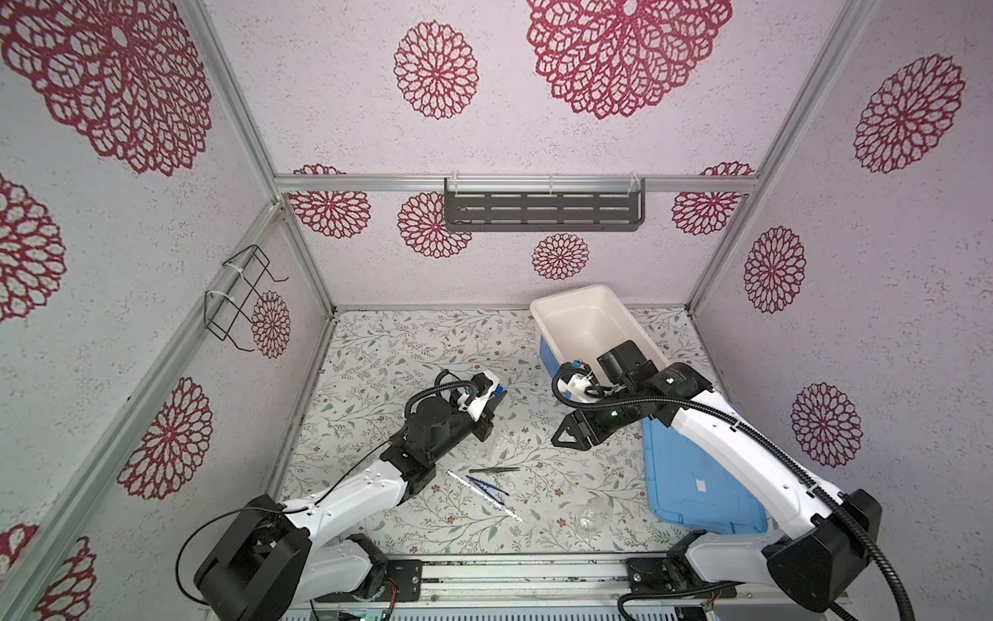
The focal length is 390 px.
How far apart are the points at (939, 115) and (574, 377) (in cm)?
68.0
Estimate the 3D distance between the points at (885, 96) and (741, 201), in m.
0.34
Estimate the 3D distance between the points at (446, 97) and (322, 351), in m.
0.76
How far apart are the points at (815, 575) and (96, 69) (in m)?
1.11
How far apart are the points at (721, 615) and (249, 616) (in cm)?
78.5
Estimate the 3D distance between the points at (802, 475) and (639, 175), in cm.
75.4
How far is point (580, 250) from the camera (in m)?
1.13
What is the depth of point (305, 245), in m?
1.08
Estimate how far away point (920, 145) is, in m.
0.61
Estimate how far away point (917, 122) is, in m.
0.62
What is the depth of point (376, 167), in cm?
93.5
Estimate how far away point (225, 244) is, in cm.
80.5
